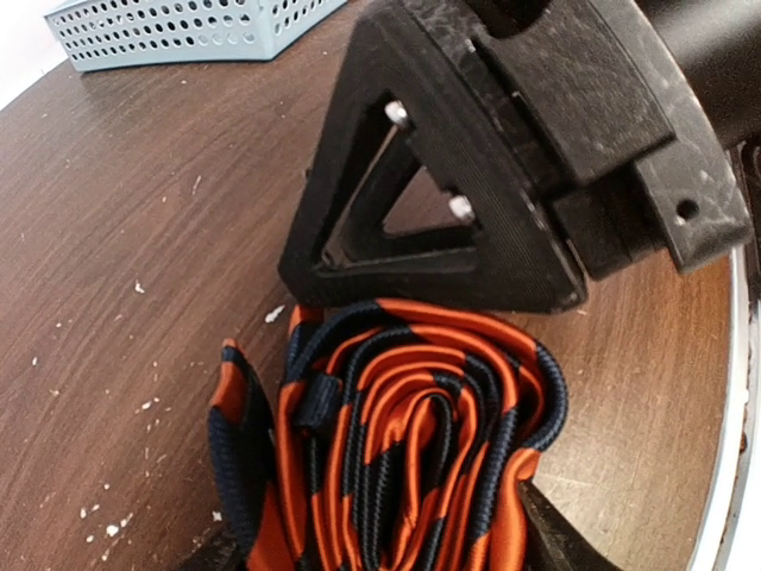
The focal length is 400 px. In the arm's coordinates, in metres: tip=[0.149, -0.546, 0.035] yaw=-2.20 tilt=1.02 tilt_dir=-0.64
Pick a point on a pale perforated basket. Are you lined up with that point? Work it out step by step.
Pale perforated basket: pixel (104, 35)
Where the gripper would land if it went straight down: (395, 501)
Offset right in the image ≈ -0.265 m
Offset up in the image ≈ 0.325 m
Image right, in the arm's axes = (cos(yaw), sin(yaw)) = (cos(-2.20), sin(-2.20)) = (-0.589, -0.808)
Image up, in the arm's axes = (-sin(yaw), cos(yaw)) = (0.808, -0.589)
Move = offset right × image right + offset up × image up = -0.265 × (-0.589, -0.808) + 0.325 × (0.808, -0.589) = (0.419, 0.023) m
New position = tip + move = (0.149, -0.546) + (0.419, 0.023) = (0.568, -0.523) m
Distance to move = √(0.419² + 0.023²) = 0.420 m
Lined up (within 0.02 m)? 0.420 ≥ 0.02, so no
